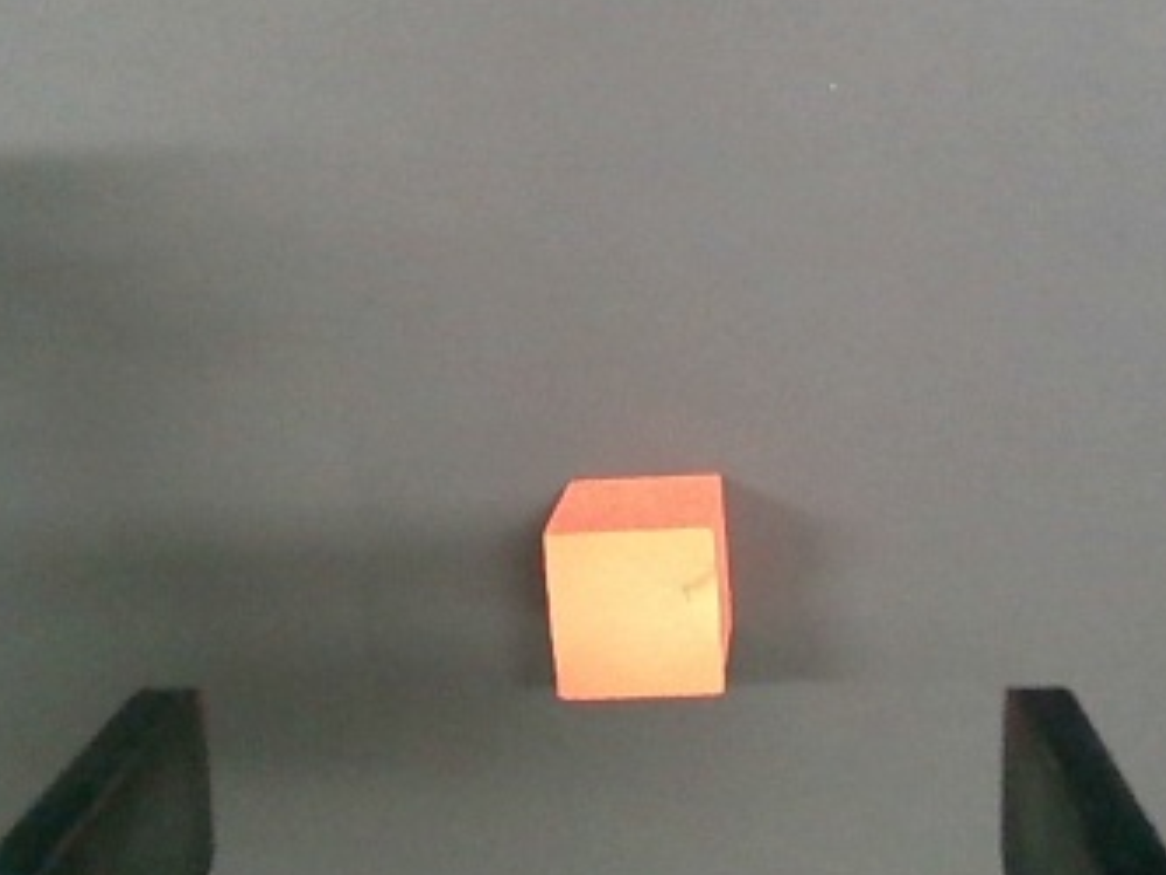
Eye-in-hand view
What's the grasp width for the orange block at 632,547? No need to be exact.
The orange block at 632,547: about 0.06 m.
